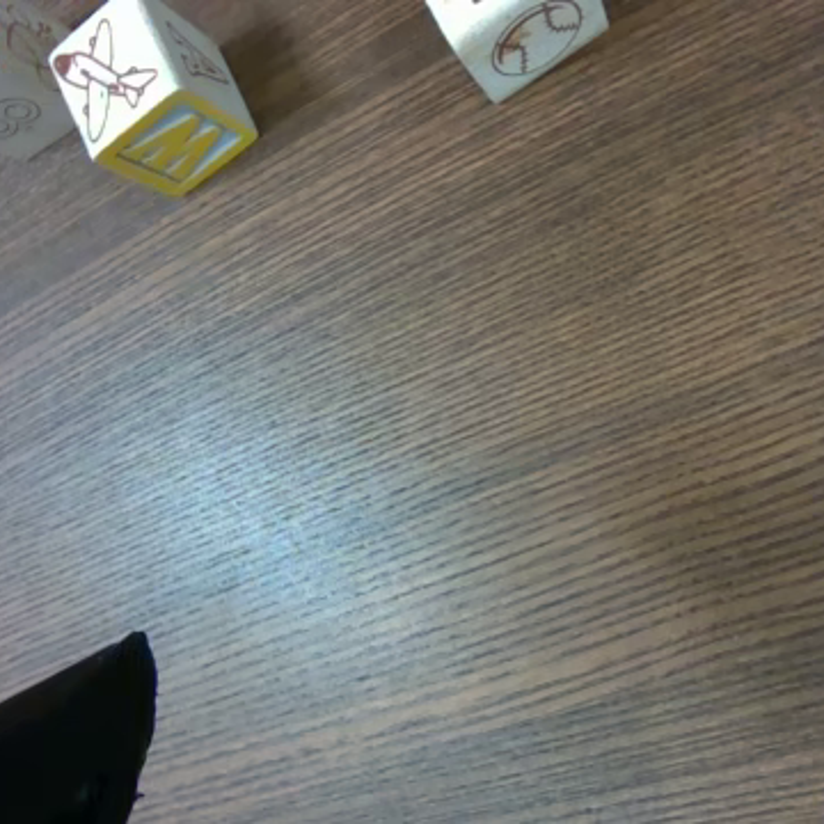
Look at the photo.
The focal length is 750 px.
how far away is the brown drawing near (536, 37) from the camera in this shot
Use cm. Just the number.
15.8
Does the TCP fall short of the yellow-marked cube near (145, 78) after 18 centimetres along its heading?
nope
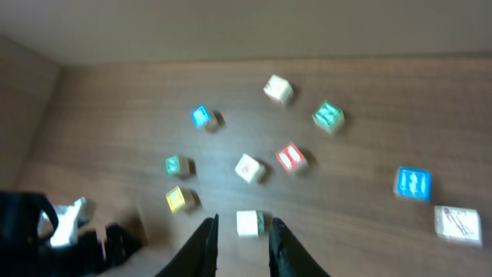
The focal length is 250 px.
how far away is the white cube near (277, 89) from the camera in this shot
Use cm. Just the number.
39.3
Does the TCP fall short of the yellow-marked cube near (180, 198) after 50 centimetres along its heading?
nope
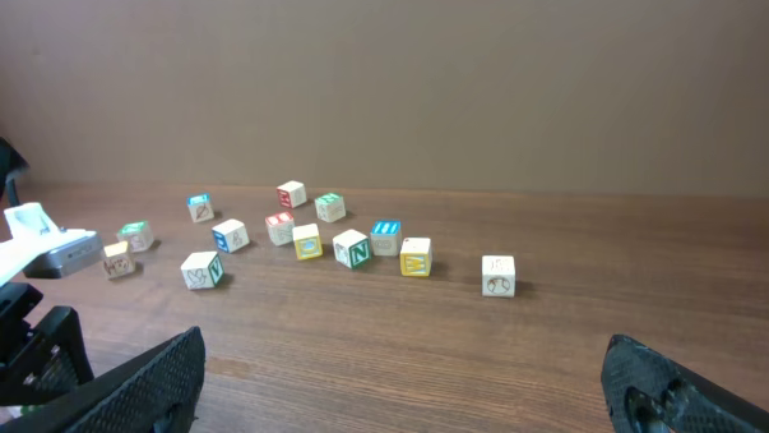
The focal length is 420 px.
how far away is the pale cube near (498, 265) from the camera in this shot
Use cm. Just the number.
39.8
